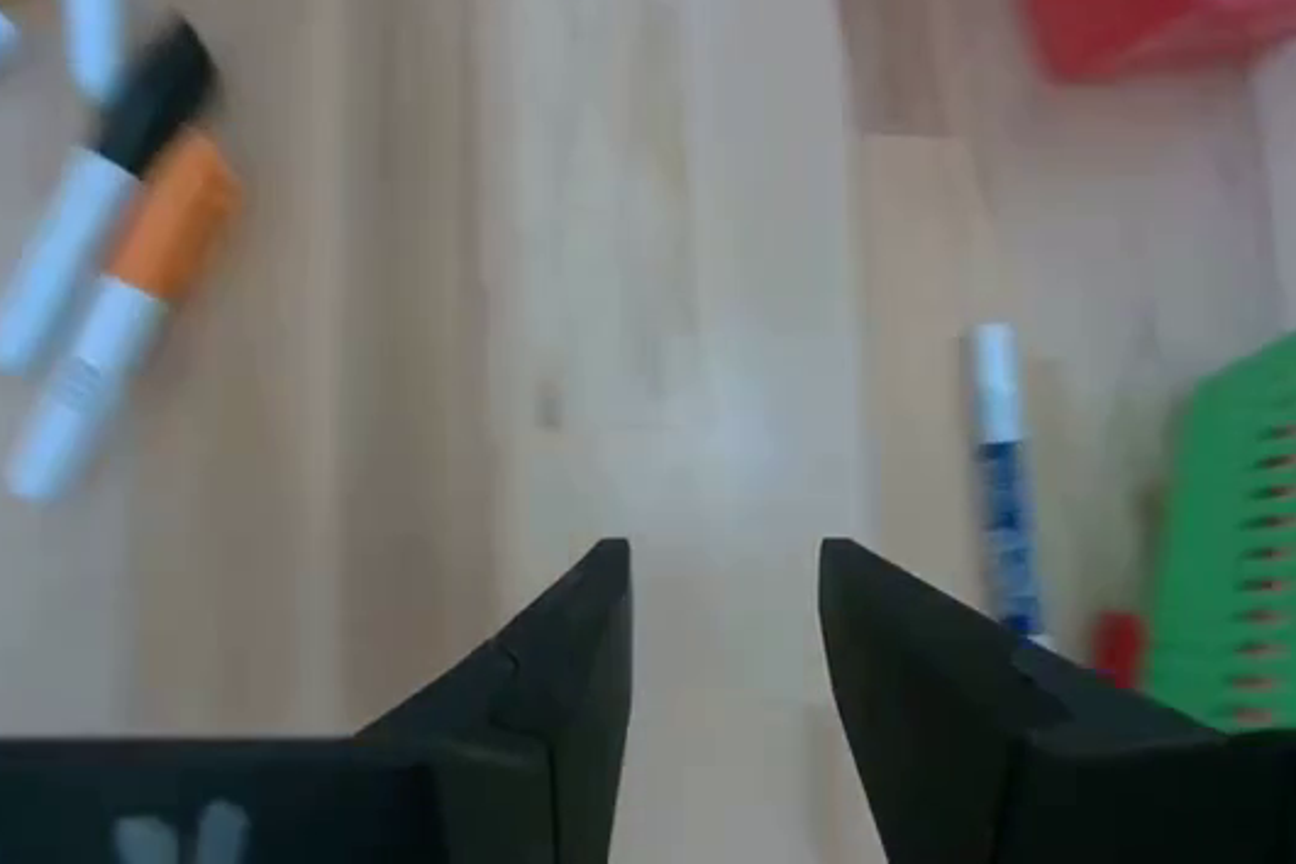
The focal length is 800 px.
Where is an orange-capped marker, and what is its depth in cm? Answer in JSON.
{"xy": [189, 206], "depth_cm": 17.5}
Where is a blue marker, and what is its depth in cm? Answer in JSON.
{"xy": [997, 362], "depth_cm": 20.6}
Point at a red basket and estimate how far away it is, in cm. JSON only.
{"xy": [1111, 30], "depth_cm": 19.6}
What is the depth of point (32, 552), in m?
0.171
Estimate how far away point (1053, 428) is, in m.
0.213
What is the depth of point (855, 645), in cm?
9.0
